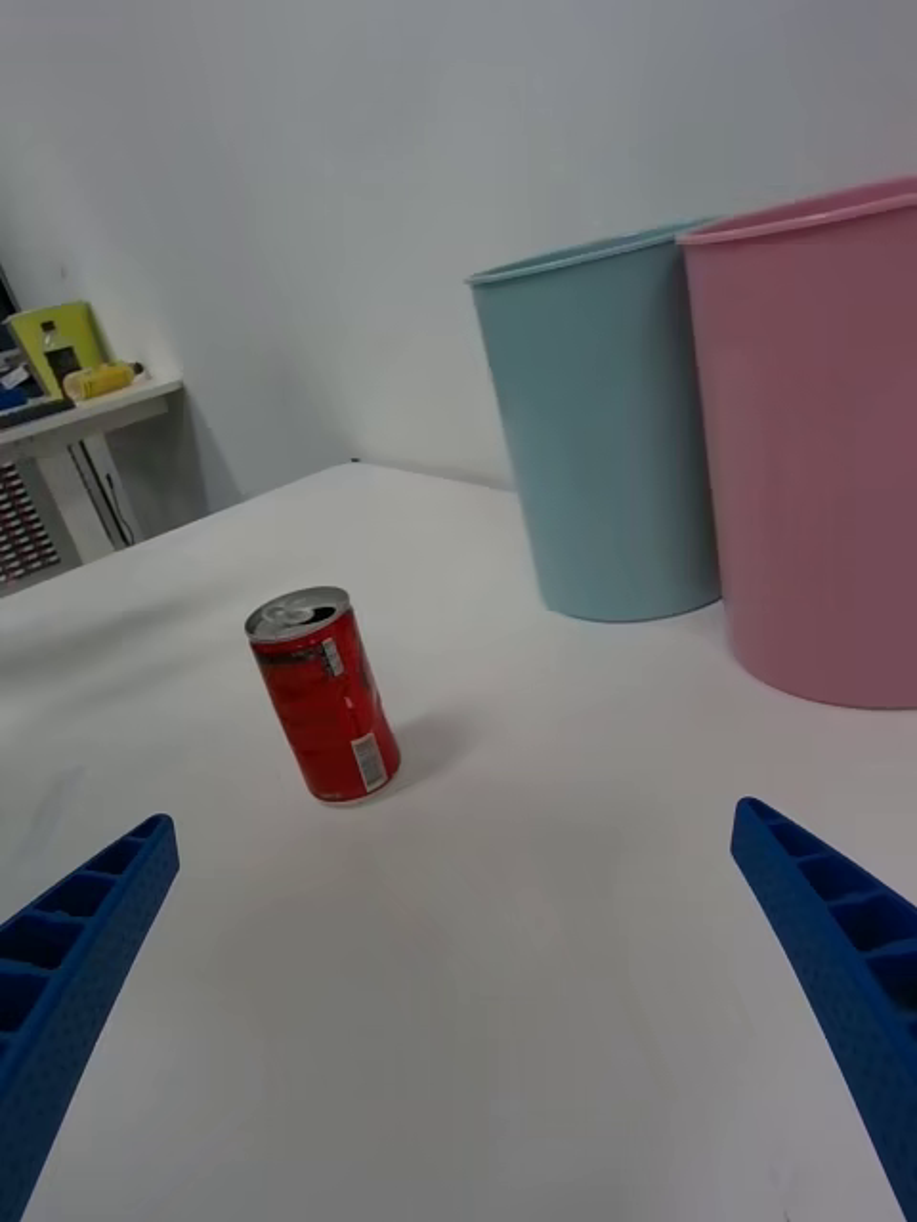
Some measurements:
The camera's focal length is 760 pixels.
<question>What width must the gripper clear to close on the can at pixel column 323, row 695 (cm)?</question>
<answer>Close to 5.1 cm.</answer>
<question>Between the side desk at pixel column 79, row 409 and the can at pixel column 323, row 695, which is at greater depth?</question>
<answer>The farther one is the side desk.</answer>
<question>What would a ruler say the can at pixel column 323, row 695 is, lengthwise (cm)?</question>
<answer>11.0 cm, roughly.</answer>
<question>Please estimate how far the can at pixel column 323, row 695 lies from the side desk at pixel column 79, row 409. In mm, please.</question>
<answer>Roughly 1504 mm.</answer>
